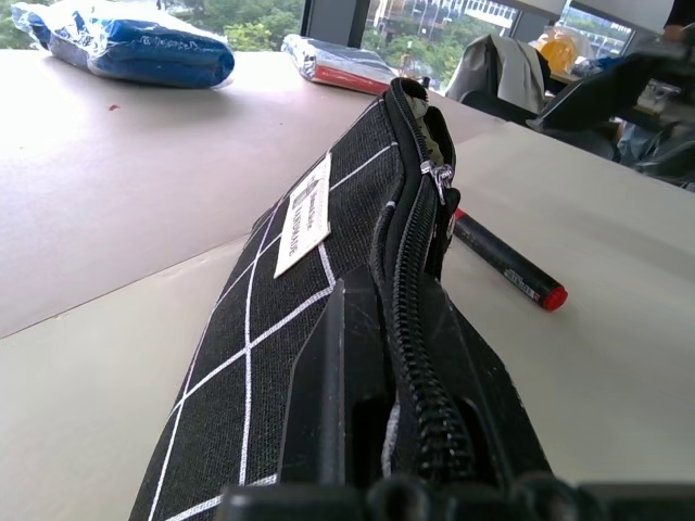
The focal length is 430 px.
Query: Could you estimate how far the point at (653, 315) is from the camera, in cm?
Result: 29.3 centimetres.
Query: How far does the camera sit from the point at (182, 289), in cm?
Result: 21.1 centimetres.
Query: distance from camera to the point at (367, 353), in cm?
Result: 6.5 centimetres.
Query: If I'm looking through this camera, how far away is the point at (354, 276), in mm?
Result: 83 millimetres.
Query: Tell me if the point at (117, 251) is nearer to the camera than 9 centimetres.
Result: No.
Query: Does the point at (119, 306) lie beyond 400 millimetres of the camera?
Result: No.
